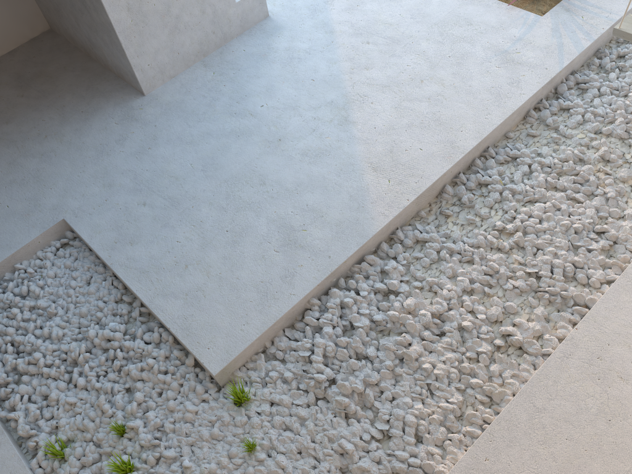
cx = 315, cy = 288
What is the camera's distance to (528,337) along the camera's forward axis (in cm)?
208

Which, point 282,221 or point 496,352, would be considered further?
point 282,221

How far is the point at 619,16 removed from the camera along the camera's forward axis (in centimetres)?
290

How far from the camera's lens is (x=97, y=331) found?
228 cm

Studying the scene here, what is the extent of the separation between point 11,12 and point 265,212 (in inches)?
91.9

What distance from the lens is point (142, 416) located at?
2.08m

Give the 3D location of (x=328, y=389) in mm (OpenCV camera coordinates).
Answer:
(45, 379, 2041)

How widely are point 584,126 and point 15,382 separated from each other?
2.84 metres

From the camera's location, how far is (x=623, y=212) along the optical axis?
235cm

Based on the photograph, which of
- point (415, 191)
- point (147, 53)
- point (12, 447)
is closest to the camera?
point (12, 447)

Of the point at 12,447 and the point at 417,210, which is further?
the point at 417,210

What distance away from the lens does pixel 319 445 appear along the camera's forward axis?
1.94 meters

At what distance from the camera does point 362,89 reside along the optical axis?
2.84 meters

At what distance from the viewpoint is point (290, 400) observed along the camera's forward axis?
203cm

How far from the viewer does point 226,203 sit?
2.52 metres

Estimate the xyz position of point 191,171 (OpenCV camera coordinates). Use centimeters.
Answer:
(-61, -57, 266)

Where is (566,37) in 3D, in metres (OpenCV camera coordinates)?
(1.32, -1.32, 2.86)

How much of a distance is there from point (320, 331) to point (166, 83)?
182 cm

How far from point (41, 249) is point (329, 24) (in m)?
2.04

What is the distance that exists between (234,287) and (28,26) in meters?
2.56

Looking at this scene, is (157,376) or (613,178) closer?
(157,376)

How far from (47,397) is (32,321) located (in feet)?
1.24

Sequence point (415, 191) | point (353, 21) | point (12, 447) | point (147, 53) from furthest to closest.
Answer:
point (353, 21) > point (147, 53) > point (415, 191) > point (12, 447)
